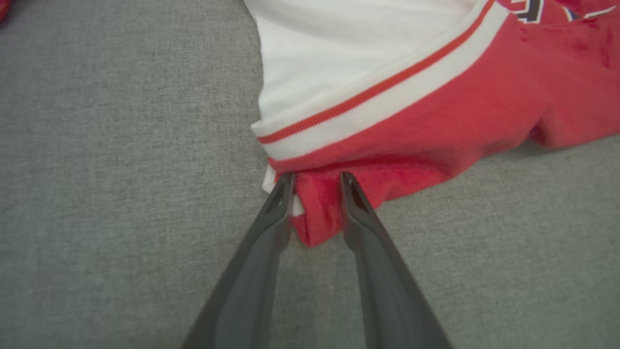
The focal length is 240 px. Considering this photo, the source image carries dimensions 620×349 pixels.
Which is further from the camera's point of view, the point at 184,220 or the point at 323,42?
the point at 323,42

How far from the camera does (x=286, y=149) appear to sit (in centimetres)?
9.8

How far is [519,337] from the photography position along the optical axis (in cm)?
10.1

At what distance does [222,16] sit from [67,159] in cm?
10.6

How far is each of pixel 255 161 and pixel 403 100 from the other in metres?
0.069

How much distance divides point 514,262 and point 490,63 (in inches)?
3.72

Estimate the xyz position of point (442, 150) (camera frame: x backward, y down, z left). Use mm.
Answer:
(-102, -7, -58)

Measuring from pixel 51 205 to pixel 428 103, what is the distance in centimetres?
16.5

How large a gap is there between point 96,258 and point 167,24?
12.2cm

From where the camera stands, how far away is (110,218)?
94 millimetres

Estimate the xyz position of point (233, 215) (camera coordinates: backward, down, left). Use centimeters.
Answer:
(-9.9, 2.1, 3.2)

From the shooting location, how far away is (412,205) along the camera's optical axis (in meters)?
0.108

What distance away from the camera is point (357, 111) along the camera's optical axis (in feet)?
0.313

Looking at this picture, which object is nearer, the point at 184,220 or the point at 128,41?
the point at 184,220

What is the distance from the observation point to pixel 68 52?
0.385 feet

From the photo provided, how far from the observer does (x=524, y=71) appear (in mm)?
117

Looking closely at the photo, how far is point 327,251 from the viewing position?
99mm

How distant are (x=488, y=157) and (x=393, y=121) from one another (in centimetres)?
6.2

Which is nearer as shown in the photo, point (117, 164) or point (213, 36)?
point (117, 164)

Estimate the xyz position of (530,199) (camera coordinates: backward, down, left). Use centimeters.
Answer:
(-11.4, 1.7, -11.1)

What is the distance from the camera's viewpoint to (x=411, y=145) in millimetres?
100
